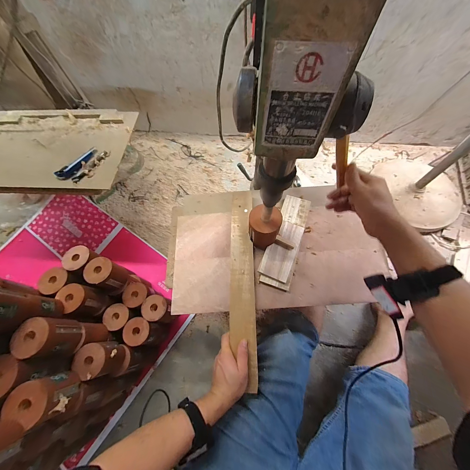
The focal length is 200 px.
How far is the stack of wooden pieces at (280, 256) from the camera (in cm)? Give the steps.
Endpoints: (294, 196), (270, 286)
True size: about 25.5 cm
Apparent size = sqrt((294 - 270)^2 + (286 - 196)^2) = 93 px
Depth = focal length * true size / apparent size = 200 * 25.5 / 93 = 54.8 cm
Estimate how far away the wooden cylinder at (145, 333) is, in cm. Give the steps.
Endpoints: (122, 332), (168, 332)
True size: about 15.8 cm
Apparent size = 168 - 122 = 46 px
Depth = focal length * true size / apparent size = 200 * 15.8 / 46 = 68.7 cm
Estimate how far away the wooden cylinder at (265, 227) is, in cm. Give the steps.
Endpoints: (263, 204), (263, 250)
True size: about 11.7 cm
Apparent size = 250 - 204 = 46 px
Depth = focal length * true size / apparent size = 200 * 11.7 / 46 = 50.9 cm
